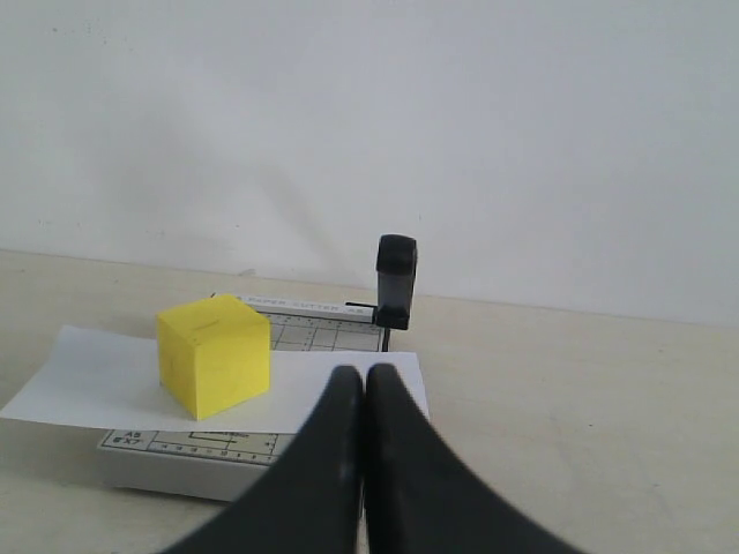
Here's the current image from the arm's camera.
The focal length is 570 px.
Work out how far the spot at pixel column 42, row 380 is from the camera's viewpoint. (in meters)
0.436

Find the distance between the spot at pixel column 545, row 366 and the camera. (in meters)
0.566

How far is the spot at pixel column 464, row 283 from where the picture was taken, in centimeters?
68.7

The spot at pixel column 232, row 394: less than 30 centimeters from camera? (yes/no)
No.

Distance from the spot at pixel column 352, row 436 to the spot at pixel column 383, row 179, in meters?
0.570

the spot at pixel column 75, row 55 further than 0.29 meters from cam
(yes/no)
Yes.

